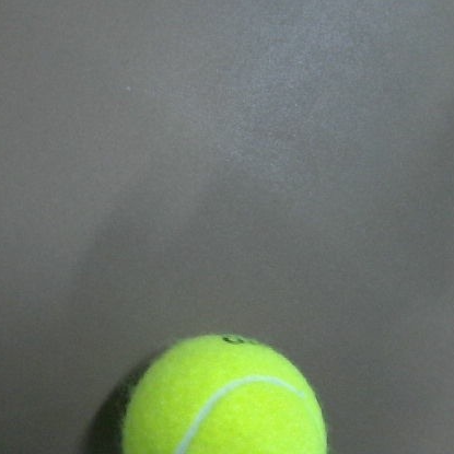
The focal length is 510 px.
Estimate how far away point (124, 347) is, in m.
0.204
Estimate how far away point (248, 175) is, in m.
0.219
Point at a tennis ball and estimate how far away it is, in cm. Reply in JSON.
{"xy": [220, 394], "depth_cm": 15.3}
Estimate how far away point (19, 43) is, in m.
0.209
